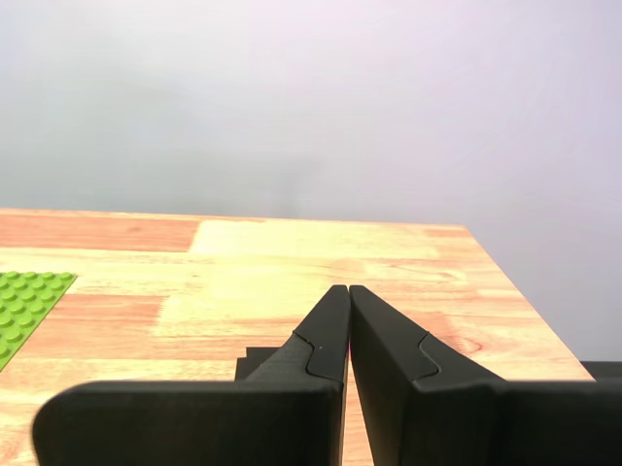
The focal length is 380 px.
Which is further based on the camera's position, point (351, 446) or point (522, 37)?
point (522, 37)

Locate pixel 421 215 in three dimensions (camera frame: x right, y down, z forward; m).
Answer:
(0.303, -0.052, 1.119)

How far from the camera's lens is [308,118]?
38.26 inches

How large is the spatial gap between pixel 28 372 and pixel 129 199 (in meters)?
0.845

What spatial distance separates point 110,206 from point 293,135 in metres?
0.541

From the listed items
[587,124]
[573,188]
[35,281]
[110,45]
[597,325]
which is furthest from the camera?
[597,325]

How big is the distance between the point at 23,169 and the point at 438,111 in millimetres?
1079

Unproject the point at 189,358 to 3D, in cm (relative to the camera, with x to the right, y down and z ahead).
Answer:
(-10.2, 10.0, 30.4)

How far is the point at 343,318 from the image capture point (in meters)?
0.081

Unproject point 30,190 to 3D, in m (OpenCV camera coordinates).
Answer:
(-0.763, -0.112, 1.010)

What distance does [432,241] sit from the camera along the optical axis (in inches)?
19.81

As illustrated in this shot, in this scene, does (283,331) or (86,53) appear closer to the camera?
(283,331)

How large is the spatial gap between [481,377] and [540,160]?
1.175 meters

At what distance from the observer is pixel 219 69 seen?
90.3 cm

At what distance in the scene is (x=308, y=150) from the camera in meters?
1.012

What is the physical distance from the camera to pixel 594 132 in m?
1.017

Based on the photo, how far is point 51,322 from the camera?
32.4cm

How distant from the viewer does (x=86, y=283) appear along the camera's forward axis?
0.372 metres

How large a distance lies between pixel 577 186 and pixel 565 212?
8.1cm

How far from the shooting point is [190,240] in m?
0.458

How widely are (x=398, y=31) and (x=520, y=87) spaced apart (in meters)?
0.344

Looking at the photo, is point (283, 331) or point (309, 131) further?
point (309, 131)

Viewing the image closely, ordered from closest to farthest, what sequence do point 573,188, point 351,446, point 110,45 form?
point 351,446 < point 110,45 < point 573,188
